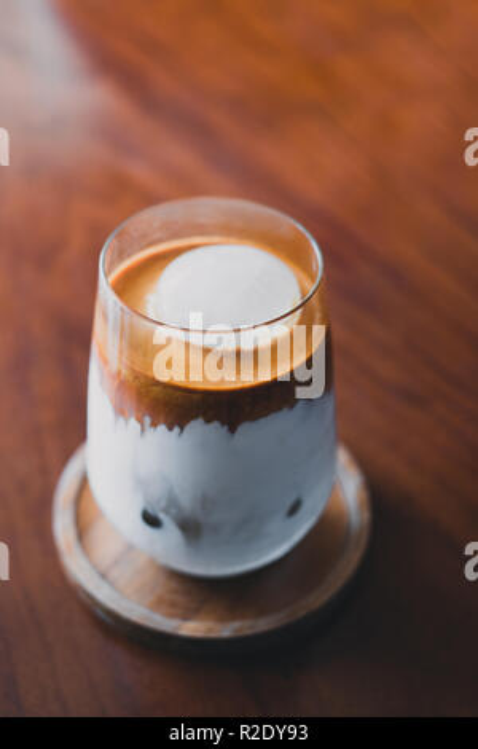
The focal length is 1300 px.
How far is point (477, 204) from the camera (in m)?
0.563
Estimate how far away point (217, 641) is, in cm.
42.1
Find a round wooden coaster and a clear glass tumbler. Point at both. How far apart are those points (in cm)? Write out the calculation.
Round wooden coaster: at (209, 599), depth ~ 43.4 cm
Clear glass tumbler: at (211, 418), depth ~ 38.2 cm
Offset in the image plane ~ 6.3 cm
Depth offset = 43.4 - 38.2 = 5.2 cm
Total distance = sqrt(offset in the image plane**2 + depth offset**2) = sqrt(6.3**2 + 5.2**2) = 8.2 cm
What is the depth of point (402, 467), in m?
0.472
